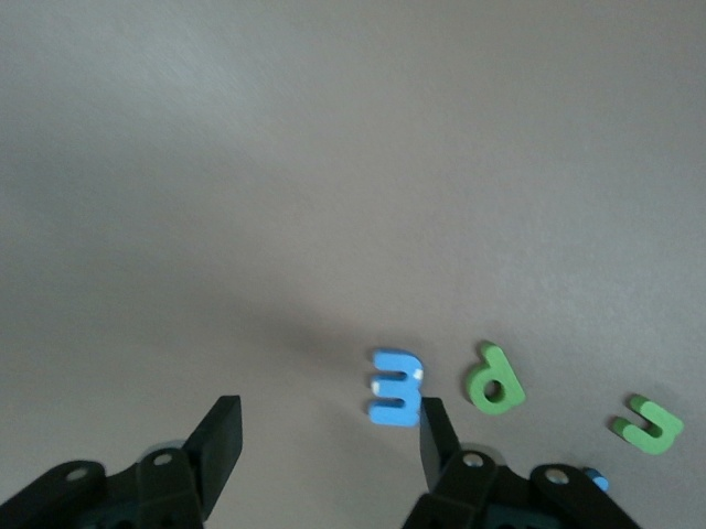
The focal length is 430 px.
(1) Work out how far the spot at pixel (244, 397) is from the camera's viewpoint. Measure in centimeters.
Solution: approximately 21.8 cm
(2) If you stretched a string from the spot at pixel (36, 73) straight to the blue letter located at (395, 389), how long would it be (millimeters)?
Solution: approximately 230 mm
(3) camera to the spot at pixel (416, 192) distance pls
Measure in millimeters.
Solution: approximately 206 mm
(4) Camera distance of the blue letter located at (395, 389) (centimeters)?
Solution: approximately 20.9 cm
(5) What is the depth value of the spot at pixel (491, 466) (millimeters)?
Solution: approximately 110 mm
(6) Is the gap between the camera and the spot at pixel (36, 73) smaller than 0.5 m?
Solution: yes
